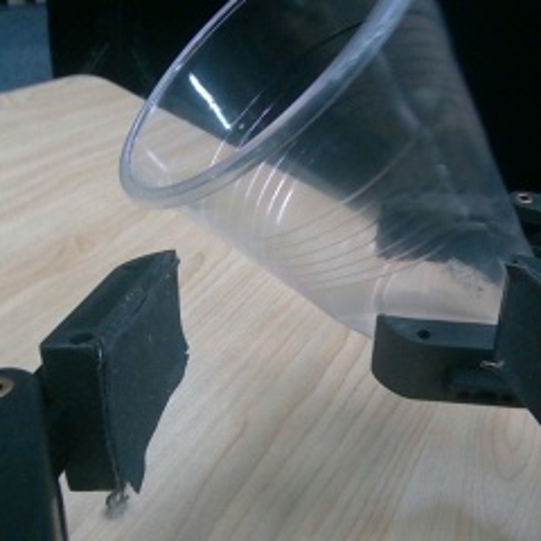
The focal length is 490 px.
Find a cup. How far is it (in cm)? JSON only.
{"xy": [307, 138], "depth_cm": 7.5}
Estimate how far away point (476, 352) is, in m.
0.114
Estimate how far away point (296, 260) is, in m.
0.096
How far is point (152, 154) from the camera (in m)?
0.101
